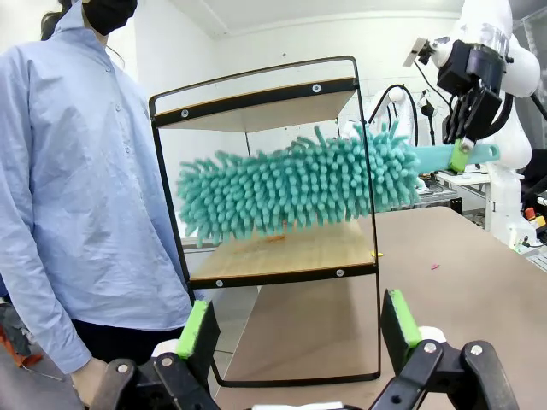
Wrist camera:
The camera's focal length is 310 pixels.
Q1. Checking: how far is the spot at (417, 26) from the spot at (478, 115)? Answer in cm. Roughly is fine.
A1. Around 373 cm.

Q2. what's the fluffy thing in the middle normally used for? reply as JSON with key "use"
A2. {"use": "dusting surfaces"}

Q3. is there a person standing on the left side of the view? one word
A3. Yes

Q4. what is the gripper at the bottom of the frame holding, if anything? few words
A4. nothing, jaws are open

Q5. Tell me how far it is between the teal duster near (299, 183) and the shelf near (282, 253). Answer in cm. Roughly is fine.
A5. 10 cm or so.

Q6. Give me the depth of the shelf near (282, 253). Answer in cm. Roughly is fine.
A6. Estimated at 38 cm.

